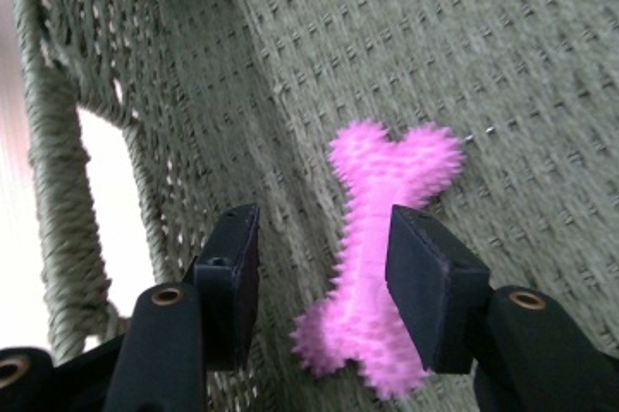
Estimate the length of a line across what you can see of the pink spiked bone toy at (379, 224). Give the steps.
Real size ≈ 9.3 cm
Opposite edges: (358, 361), (393, 143)
Apparent size = √((393 - 358)² + (361 - 143)²) = 221 px
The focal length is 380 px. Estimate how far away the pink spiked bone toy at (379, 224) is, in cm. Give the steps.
Distance from the camera = focal length × real size / apparent size = 380 × 9.3 / 221 = 16.0 cm
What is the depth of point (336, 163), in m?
0.17
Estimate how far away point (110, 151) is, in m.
0.26
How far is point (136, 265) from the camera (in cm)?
23.1
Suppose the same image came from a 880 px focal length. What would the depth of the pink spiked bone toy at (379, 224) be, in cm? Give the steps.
Distance from the camera = focal length × real size / apparent size = 880 × 9.3 / 221 = 37.0 cm
